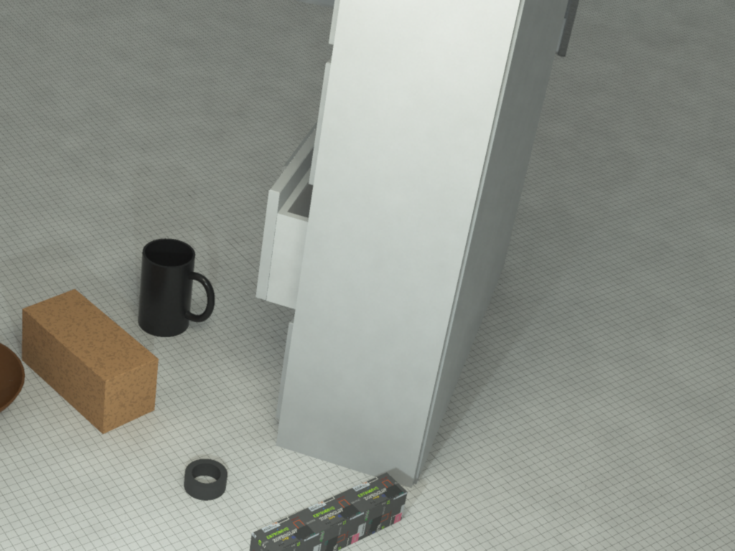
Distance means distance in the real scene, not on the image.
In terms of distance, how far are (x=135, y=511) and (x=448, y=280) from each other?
42.2 cm

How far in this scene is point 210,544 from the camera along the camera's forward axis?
4.847ft

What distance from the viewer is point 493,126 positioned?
52.75 inches

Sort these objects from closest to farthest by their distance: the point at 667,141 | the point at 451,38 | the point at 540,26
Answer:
the point at 451,38, the point at 540,26, the point at 667,141

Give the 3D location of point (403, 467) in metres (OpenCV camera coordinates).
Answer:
(0.040, 0.218, 1.582)

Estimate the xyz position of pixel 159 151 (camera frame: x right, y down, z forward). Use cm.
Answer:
(-31.8, -19.0, 213.4)

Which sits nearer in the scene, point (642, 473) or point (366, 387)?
point (366, 387)

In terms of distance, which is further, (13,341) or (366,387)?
(13,341)

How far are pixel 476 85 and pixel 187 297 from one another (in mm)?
579

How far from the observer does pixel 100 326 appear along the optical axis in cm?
162.8

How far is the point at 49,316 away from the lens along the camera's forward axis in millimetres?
1630

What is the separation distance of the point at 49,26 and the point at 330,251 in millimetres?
1175

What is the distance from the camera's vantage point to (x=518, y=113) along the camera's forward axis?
153.4 cm

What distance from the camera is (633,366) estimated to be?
1853 millimetres

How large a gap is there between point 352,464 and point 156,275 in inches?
13.41

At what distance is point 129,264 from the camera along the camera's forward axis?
6.159ft

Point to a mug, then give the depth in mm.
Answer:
[169,288], 1716 mm

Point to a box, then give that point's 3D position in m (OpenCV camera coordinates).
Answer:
(89, 360), at (-0.314, 0.096, 1.574)

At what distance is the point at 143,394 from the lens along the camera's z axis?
1.609 meters
